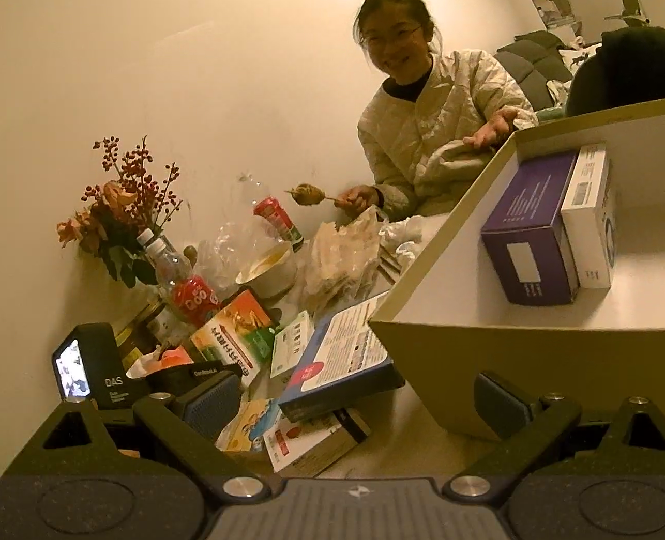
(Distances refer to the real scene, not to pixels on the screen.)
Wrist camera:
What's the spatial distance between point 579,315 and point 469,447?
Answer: 0.138m
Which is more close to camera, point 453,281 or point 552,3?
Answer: point 453,281
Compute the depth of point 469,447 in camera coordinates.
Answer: 0.233m
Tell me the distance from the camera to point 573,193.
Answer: 0.262m
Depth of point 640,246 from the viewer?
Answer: 0.269m
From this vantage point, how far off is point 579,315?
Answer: 0.262m
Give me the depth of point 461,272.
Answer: 0.280m
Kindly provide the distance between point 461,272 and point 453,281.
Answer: 0.013m
